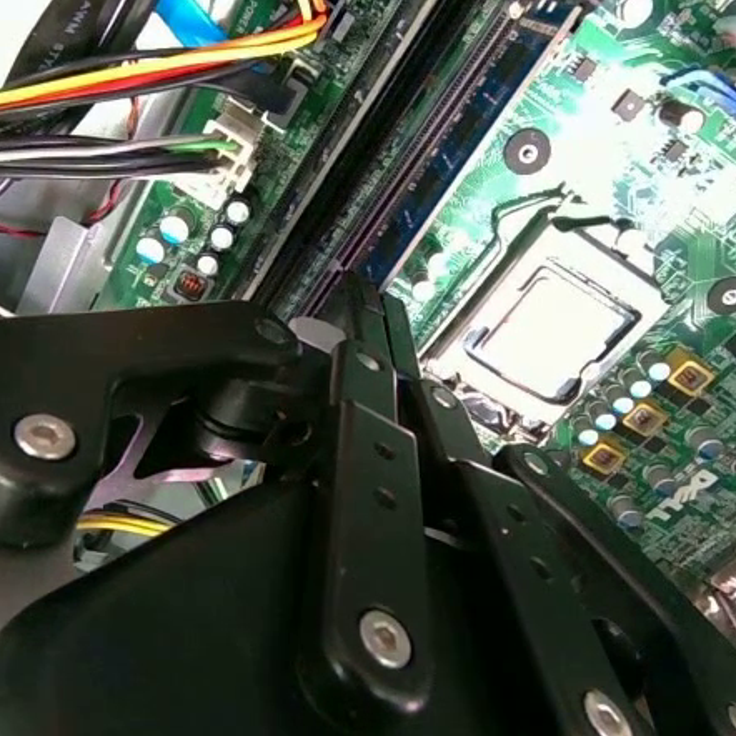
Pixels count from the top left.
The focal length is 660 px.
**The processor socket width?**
approximately 55 mm

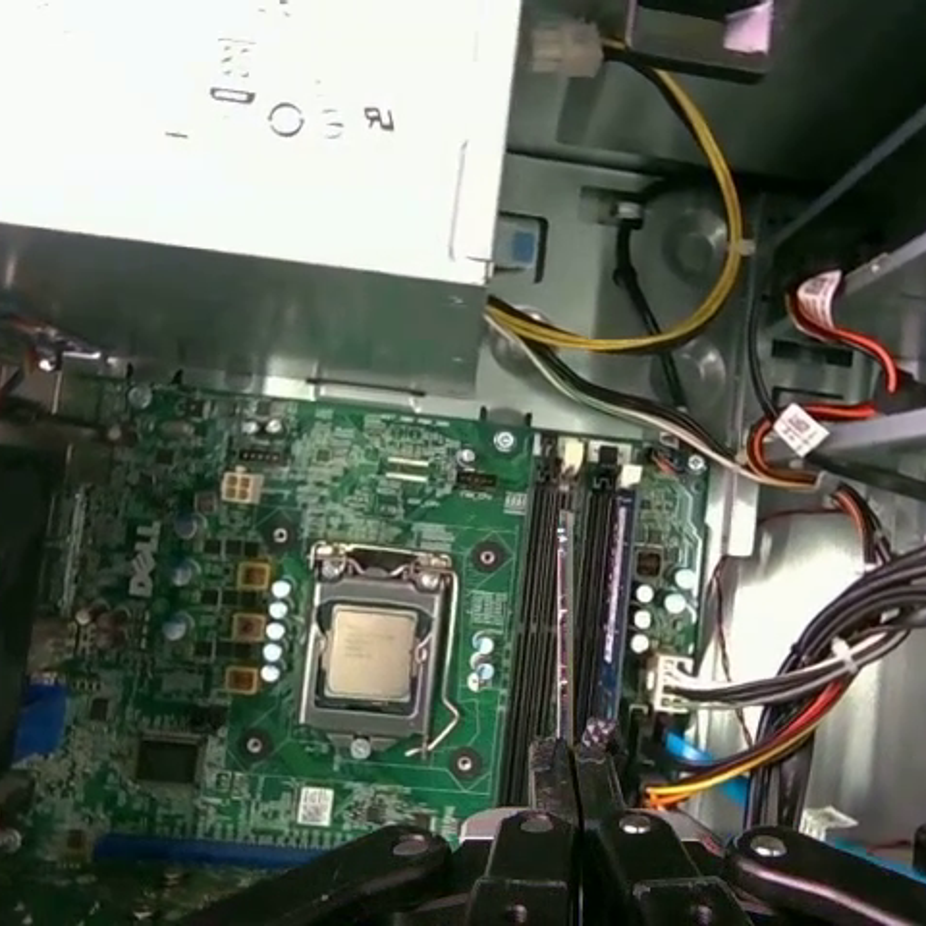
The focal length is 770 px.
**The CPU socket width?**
approximately 48 mm

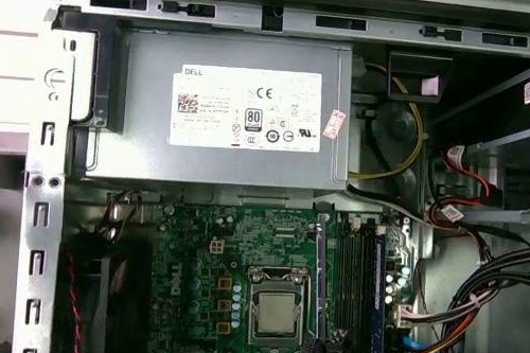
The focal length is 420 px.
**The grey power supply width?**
approximately 78 mm

